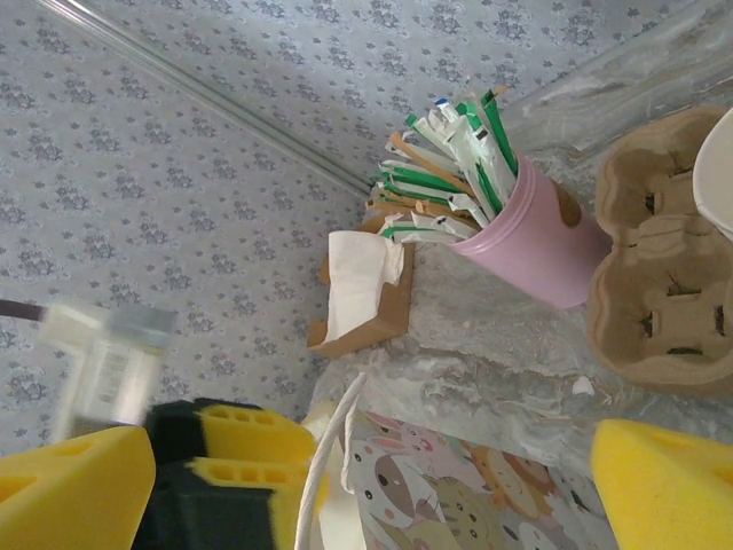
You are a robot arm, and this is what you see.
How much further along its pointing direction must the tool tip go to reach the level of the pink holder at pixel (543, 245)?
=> 29.9 cm along the approach axis.
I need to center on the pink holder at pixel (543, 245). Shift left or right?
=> Right.
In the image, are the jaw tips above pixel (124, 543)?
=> Yes.
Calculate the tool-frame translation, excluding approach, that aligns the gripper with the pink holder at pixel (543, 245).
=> You'd move 15.5 cm right and 7.3 cm down.
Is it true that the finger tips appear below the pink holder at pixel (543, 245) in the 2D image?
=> Yes.
